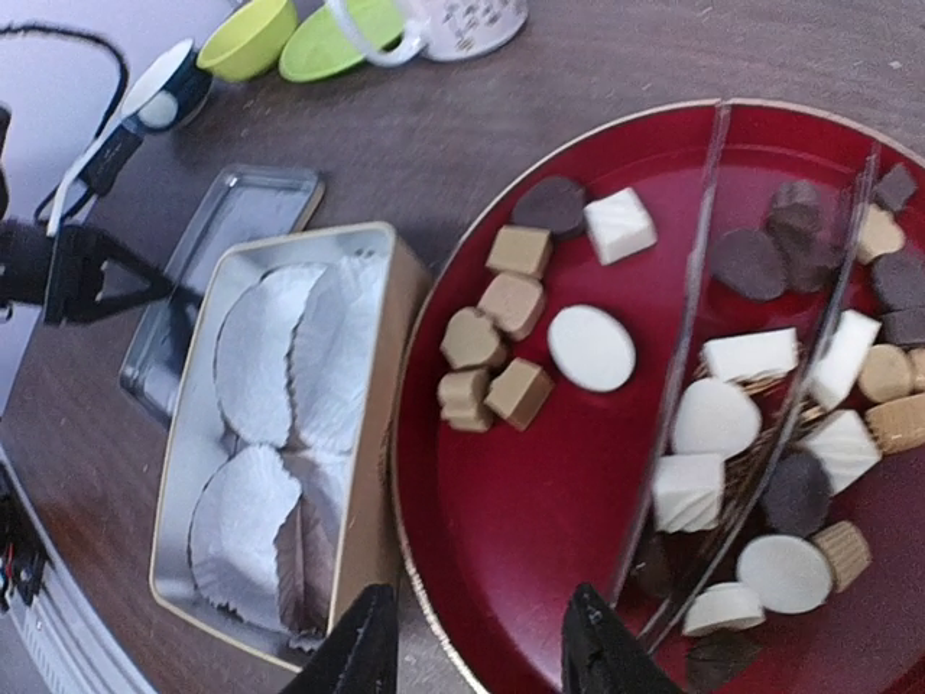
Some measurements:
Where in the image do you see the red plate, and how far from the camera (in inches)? (535, 506), 8 in
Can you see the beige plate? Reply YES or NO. NO
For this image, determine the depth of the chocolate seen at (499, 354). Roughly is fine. about 8 in
